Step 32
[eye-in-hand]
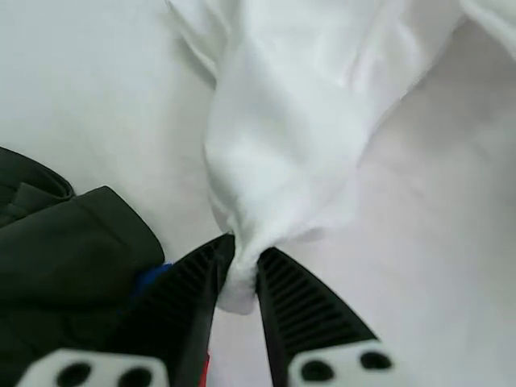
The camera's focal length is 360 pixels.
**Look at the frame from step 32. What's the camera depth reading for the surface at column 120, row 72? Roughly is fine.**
About 22 cm.

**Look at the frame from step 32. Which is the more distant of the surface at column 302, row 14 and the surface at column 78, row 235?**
The surface at column 78, row 235.

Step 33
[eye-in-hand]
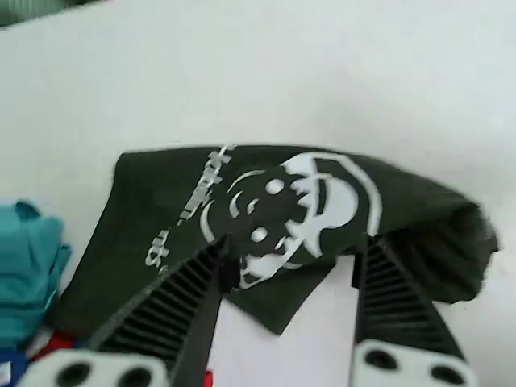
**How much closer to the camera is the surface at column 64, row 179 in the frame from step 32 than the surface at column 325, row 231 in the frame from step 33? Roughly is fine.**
5 cm.

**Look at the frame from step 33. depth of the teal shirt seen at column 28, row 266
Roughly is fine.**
About 30 cm.

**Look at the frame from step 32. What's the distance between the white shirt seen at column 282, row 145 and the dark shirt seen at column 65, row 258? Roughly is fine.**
About 13 cm.

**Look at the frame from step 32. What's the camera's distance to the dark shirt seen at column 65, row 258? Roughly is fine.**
About 19 cm.

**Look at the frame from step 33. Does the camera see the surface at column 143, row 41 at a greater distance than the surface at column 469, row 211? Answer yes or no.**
Yes.

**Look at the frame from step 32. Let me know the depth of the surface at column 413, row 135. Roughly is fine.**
About 18 cm.

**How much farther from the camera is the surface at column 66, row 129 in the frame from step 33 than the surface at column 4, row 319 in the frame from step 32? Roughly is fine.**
18 cm.

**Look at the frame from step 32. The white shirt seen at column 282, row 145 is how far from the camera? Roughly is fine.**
About 14 cm.

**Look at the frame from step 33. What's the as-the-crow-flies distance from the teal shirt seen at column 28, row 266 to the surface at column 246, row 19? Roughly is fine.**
About 30 cm.

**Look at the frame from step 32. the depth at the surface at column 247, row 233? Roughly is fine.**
About 13 cm.

